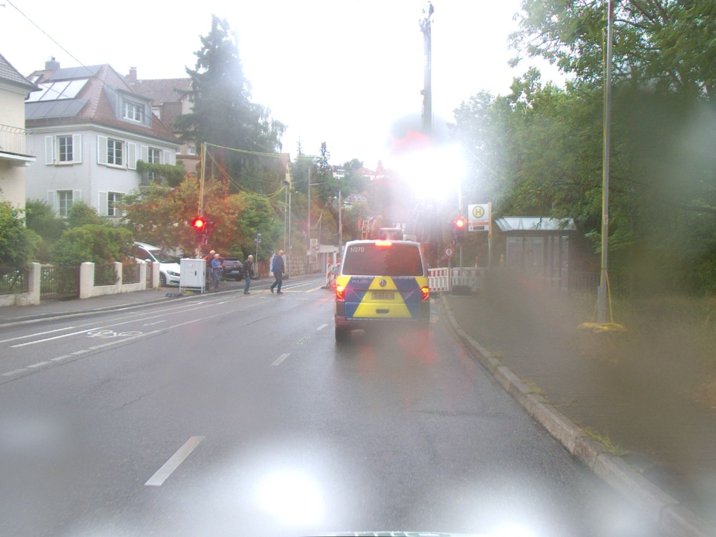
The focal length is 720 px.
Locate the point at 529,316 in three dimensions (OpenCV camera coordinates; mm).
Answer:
(4540, 1201, 19155)

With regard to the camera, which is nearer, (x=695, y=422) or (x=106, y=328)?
(x=695, y=422)

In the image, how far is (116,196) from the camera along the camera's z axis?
4334 cm

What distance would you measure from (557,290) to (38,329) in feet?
50.2

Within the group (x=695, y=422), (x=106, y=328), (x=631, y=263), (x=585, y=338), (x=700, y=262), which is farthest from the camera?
(x=631, y=263)

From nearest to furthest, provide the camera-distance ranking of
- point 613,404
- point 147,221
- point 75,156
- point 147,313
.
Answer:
point 613,404 < point 147,313 < point 147,221 < point 75,156

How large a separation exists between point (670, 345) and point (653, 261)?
53.6 ft

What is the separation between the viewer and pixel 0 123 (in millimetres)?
29727

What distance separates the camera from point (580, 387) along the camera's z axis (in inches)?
318

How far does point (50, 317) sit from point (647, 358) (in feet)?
42.8

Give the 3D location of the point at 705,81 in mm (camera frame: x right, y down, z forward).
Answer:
(3542, -1814, 7356)

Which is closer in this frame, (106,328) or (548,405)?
(548,405)

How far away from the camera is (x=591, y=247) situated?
2923 cm

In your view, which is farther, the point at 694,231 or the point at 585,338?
the point at 694,231

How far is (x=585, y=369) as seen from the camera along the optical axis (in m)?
9.27

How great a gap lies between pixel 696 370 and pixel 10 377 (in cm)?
803

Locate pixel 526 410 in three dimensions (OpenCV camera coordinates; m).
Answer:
(1.79, 1.43, 7.70)

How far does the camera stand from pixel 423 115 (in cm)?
6483

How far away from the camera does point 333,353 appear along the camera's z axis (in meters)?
13.4

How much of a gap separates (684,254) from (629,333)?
12732 mm

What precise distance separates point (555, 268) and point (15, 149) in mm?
22612

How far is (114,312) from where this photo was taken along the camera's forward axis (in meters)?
19.3

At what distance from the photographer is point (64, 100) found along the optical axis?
1695 inches
